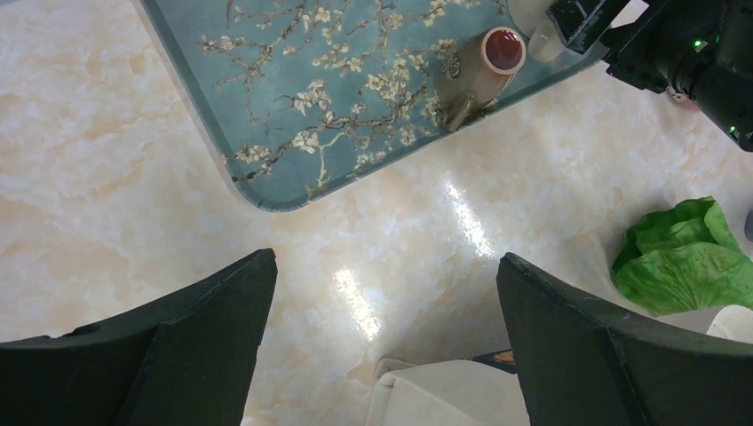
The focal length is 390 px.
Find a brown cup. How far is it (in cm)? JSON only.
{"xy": [484, 67], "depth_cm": 32.8}
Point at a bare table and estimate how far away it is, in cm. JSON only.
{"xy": [90, 177], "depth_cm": 35.1}
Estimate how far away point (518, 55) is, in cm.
33.0
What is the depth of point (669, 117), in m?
0.465
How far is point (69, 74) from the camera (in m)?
0.350
